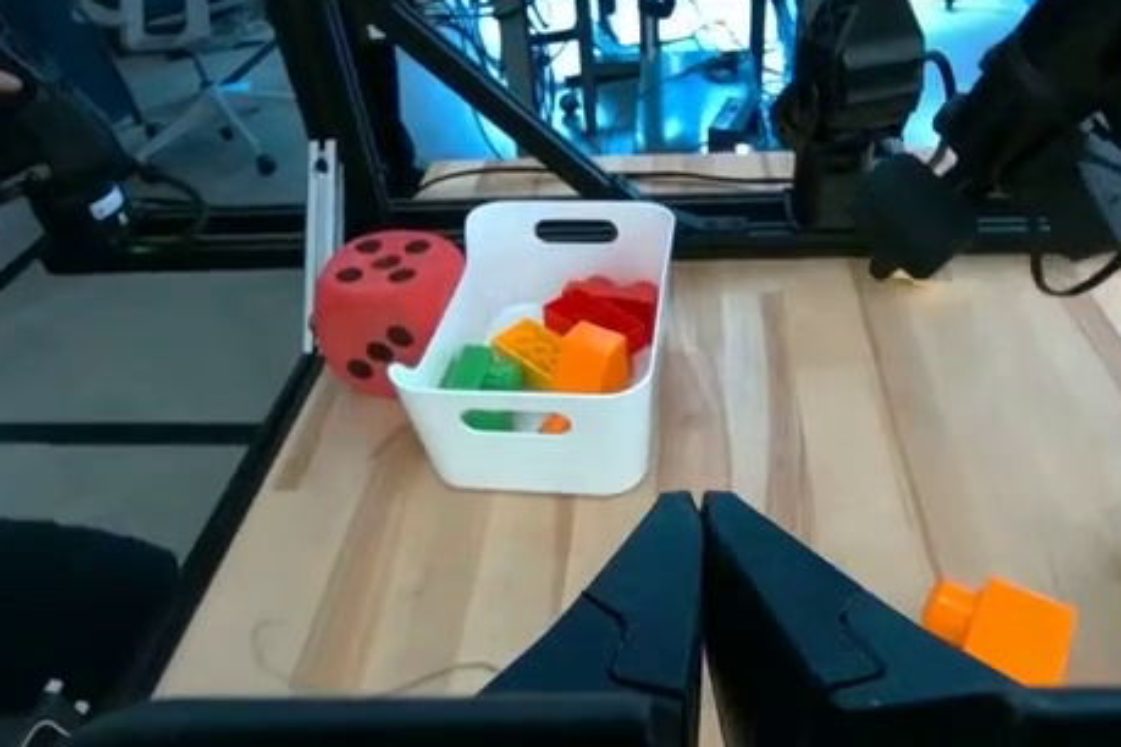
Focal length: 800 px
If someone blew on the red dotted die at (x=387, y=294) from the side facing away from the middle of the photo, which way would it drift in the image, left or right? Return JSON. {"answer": "right"}
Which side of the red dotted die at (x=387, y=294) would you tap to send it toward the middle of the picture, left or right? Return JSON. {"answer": "left"}
